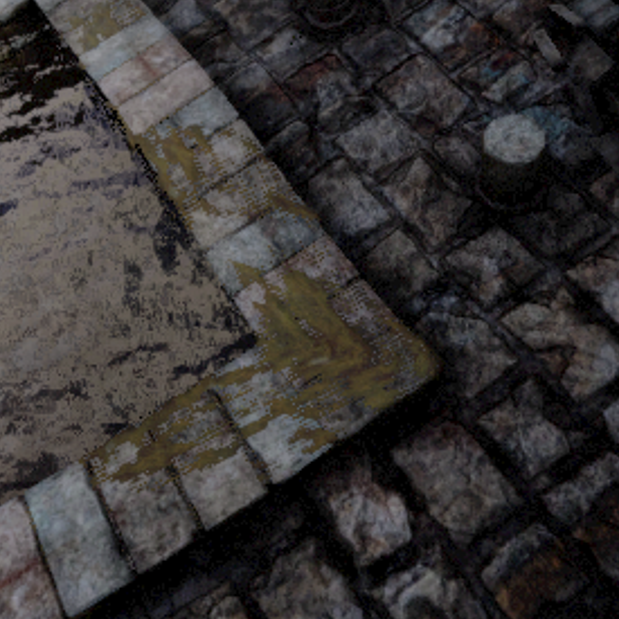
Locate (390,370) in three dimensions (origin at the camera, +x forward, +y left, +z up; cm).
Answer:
(704, -71, -51)

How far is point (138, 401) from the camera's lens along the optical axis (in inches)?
313

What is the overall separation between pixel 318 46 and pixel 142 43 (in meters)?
2.41

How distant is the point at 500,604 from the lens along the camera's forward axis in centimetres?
655

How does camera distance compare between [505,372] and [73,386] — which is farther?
[73,386]

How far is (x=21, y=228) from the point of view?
30.0 feet

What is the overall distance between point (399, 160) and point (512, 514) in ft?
12.5

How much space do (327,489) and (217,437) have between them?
3.65 ft

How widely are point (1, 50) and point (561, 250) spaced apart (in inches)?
347

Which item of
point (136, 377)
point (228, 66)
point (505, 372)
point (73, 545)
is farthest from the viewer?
point (228, 66)

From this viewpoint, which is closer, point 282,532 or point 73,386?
point 282,532

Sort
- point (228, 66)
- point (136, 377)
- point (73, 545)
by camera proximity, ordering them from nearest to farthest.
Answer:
point (73, 545), point (136, 377), point (228, 66)

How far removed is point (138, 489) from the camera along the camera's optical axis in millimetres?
6948

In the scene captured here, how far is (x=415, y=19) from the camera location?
29.7 ft

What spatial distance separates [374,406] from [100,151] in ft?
17.1

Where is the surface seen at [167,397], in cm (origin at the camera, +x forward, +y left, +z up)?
(793, 157, -91)

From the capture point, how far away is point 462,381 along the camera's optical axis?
7328 mm

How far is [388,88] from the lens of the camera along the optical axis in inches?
343

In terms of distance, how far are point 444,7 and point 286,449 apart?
591cm

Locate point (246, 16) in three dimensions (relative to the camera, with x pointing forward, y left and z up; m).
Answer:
(9.61, 0.89, 4.14)

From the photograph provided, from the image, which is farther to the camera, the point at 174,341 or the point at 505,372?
the point at 174,341

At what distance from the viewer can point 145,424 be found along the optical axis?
7187mm

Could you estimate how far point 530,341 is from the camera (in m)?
7.37
